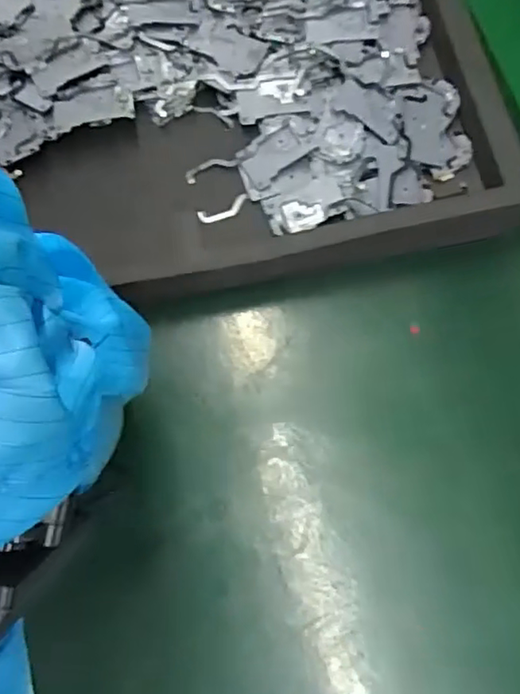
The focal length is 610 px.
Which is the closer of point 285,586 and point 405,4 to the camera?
point 285,586

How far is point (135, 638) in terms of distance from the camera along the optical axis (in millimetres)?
328

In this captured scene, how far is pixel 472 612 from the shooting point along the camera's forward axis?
33.2 centimetres

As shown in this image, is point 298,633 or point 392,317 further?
point 392,317

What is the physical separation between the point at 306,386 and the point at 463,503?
113mm

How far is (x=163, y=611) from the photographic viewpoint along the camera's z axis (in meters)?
0.33

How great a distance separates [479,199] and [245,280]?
0.491 feet

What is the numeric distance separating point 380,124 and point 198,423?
0.22 meters

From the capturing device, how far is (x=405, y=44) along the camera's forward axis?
40.8 centimetres

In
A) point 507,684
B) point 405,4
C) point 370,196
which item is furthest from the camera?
point 405,4

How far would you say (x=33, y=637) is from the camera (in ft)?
1.06

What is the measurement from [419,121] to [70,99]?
0.745ft

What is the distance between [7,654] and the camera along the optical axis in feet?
1.37

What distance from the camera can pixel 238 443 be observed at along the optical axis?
0.36 m

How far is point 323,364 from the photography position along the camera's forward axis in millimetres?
371

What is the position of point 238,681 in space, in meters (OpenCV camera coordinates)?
(-0.011, 0.174, 0.320)

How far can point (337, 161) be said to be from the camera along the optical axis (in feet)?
1.27

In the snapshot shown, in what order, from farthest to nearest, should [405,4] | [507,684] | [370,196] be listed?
[405,4]
[370,196]
[507,684]

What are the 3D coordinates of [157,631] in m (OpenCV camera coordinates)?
(-0.054, 0.151, 0.329)

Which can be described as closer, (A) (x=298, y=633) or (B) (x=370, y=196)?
(A) (x=298, y=633)

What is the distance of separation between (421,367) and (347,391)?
0.05 meters

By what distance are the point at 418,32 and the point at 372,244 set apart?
0.562 ft

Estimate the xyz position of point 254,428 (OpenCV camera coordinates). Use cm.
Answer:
(-0.2, 4.8, 36.1)
